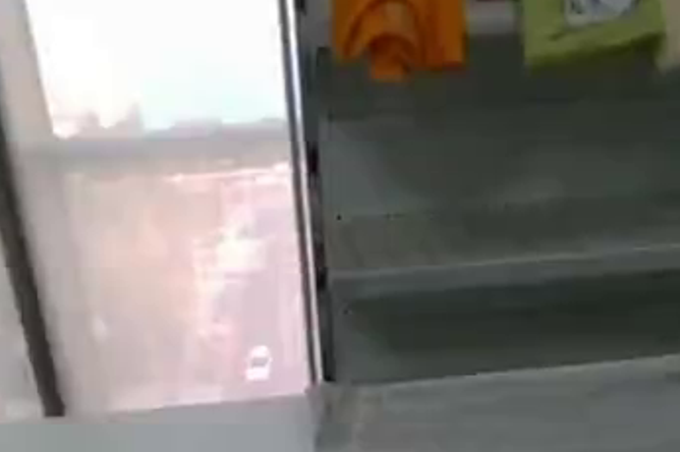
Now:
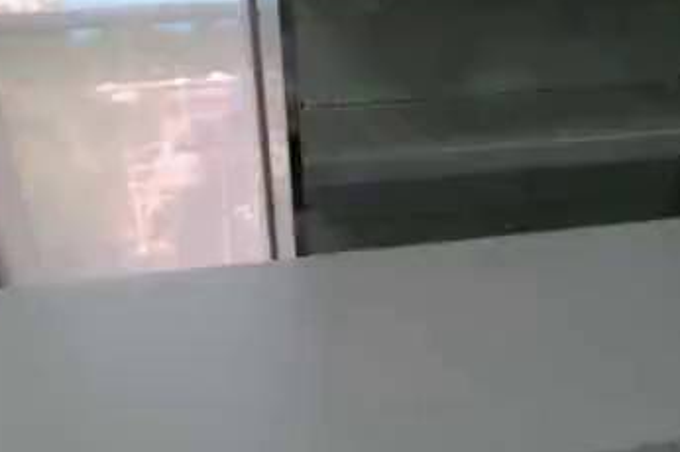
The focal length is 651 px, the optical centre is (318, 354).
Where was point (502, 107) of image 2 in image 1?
[532, 217]
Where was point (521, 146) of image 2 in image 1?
[546, 259]
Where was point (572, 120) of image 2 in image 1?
[600, 231]
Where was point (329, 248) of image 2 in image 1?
[367, 349]
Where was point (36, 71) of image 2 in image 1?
[102, 188]
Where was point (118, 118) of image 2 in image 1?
[174, 228]
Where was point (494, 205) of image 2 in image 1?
[530, 308]
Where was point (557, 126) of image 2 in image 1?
[584, 238]
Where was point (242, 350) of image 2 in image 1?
out of view
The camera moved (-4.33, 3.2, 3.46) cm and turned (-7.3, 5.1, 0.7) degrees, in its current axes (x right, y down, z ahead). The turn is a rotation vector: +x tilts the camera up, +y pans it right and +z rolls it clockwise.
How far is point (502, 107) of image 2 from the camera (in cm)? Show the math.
Match in image 1: (532, 217)
Lens distortion: small
Corrected for the turn = (532, 217) rotated by (7.3, -5.1, -0.7) degrees = (474, 130)
Shift in x = 474 - 502 = -28 px
Pixels from centre = 474 - 318 = 156 px
Depth = (focal length * move right - pixels from centre * move ahead) / shift = (651 * (-4.33) - 156 * 3.46) / (-28) = (-2818.83 - 539.76) / (-28) = -3358.59 / (-28) = 119.9 cm
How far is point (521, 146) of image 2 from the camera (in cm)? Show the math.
Match in image 1: (546, 259)
Lens distortion: small
Corrected for the turn = (546, 259) rotated by (7.3, -5.1, -0.7) degrees = (486, 173)
Shift in x = 486 - 521 = -35 px
Pixels from centre = 486 - 318 = 168 px
Depth = (focal length * move right - pixels from centre * move ahead) / shift = (651 * (-4.33) - 168 * 3.46) / (-35) = (-2818.83 - 581.28) / (-35) = -3400.11 / (-35) = 97.1 cm
